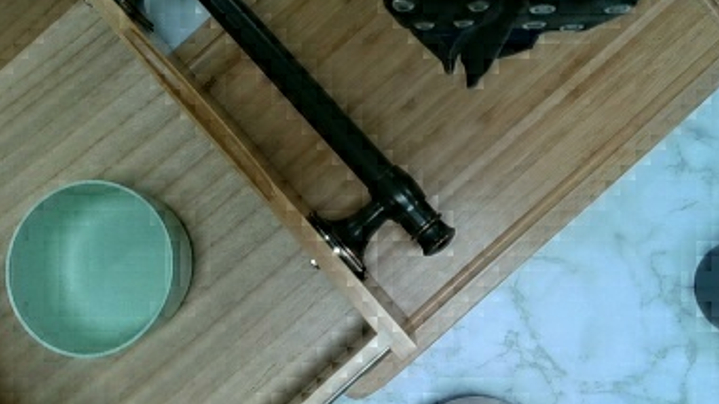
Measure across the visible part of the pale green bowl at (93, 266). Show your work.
True size: about 11.1 cm
Edges: (49, 196), (143, 334)
Size in pixels = sqrt((143 - 49)^2 + (334 - 196)^2) = 167 px
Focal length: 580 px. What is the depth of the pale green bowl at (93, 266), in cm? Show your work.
Distance from the camera = focal length * true size / size in pixels = 580 * 11.1 / 167 = 38.6 cm
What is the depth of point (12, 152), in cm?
44.0
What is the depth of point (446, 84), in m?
0.435
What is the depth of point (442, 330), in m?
0.413
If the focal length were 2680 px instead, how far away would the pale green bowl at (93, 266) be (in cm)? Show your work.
Distance from the camera = focal length * true size / size in pixels = 2680 * 11.1 / 167 = 178.1 cm
